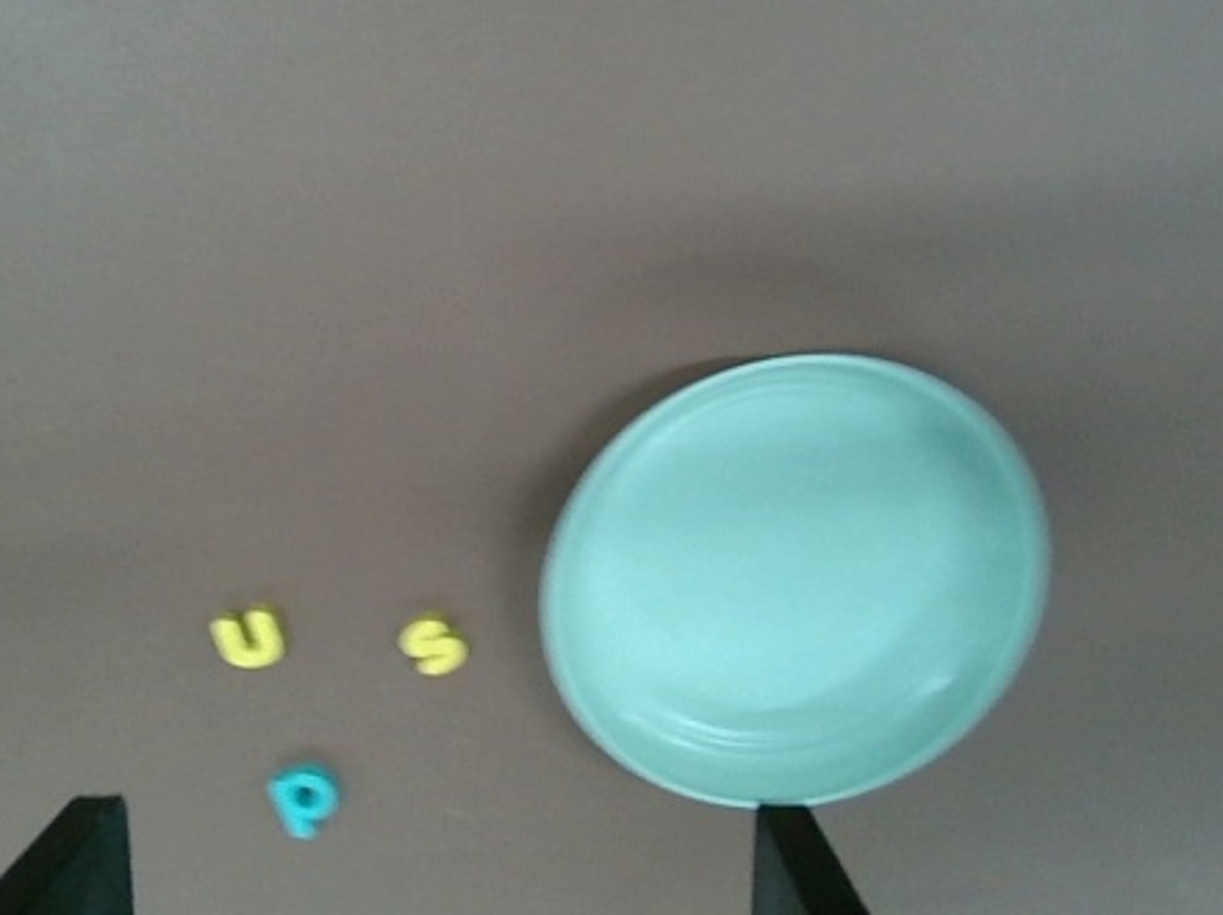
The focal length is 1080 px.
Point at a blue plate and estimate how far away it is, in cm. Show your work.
Location: (797, 578)
Opposite edges: (544, 580), (1044, 580)
Span in the image = 1044 - 544 = 500 px
Real span ~ 19.6 cm
Depth = focal length * real span / span in the image = 1080 * 19.6 / 500 = 42.3 cm
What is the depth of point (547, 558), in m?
0.438
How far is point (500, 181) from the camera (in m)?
0.389
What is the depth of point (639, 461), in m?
0.421
